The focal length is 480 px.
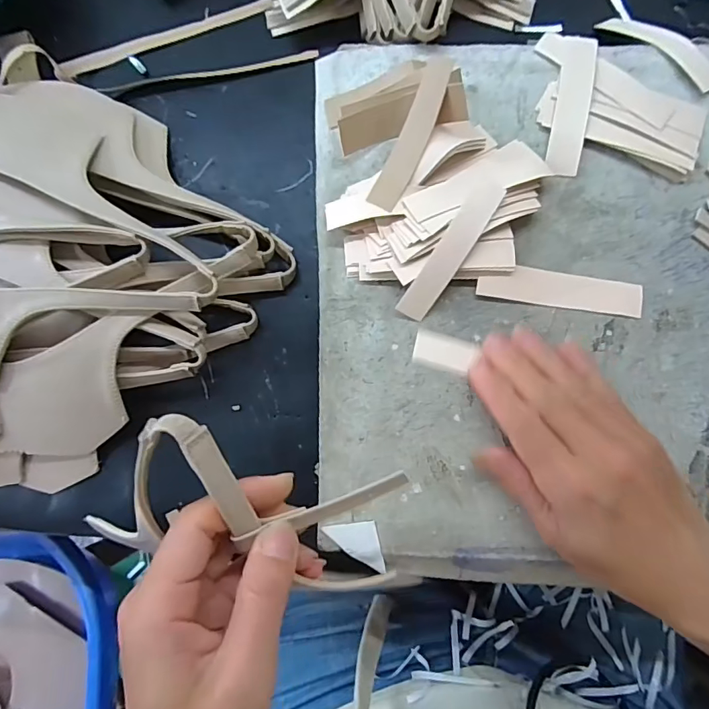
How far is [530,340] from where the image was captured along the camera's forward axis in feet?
0.836

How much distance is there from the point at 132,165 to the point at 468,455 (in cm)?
26.4

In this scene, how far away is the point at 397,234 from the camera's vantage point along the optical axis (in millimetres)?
262

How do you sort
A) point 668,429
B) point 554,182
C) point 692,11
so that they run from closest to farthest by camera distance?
1. point 668,429
2. point 554,182
3. point 692,11

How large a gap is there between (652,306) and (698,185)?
7.6cm

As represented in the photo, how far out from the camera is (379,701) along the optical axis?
324mm

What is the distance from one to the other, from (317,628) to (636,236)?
1.200 ft

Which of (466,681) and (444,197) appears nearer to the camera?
(444,197)

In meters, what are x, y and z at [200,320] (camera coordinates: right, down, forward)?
(-0.092, -0.019, 0.291)

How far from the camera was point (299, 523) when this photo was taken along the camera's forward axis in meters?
0.198

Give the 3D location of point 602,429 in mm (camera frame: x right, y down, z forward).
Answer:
(120, 36, 222)

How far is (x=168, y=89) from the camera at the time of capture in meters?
0.332

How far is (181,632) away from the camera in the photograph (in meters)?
0.167

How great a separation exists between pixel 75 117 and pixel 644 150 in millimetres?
334

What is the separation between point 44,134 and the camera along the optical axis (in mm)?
291

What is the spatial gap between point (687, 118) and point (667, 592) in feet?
0.850

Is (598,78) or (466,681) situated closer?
(598,78)

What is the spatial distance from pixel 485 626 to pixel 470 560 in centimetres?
14.4

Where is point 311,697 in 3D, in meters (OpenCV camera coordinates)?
(-0.033, 0.267, 0.354)

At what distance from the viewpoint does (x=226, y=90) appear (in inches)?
12.98

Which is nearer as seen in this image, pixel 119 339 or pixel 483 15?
pixel 119 339

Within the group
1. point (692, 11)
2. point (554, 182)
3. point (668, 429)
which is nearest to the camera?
point (668, 429)

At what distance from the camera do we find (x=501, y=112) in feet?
0.938
